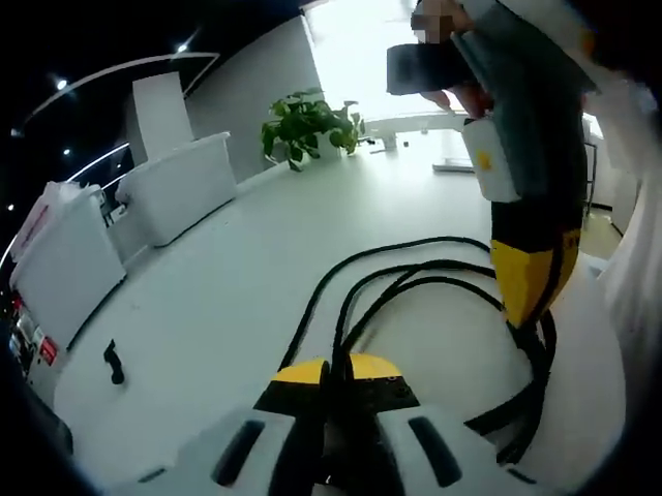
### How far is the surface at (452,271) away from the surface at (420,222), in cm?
Straight line: 9.3 cm.

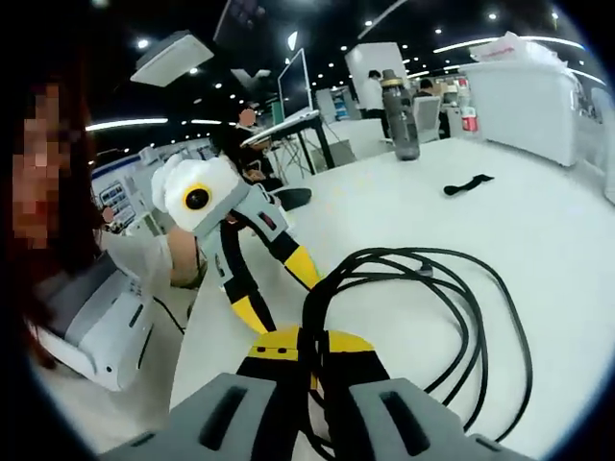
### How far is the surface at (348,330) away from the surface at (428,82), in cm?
Straight line: 324.1 cm.

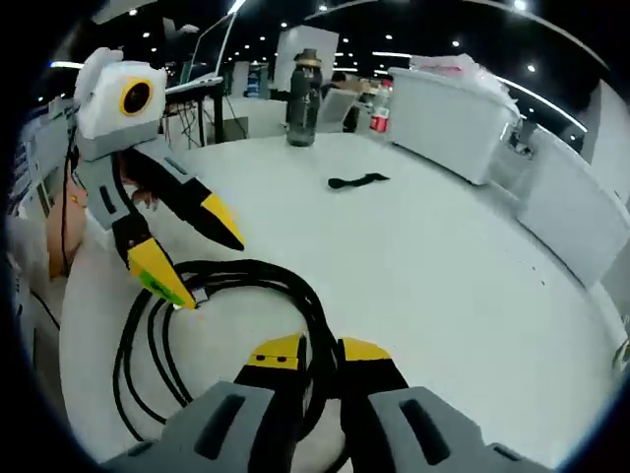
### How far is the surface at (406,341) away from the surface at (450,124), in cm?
Straight line: 57.9 cm.

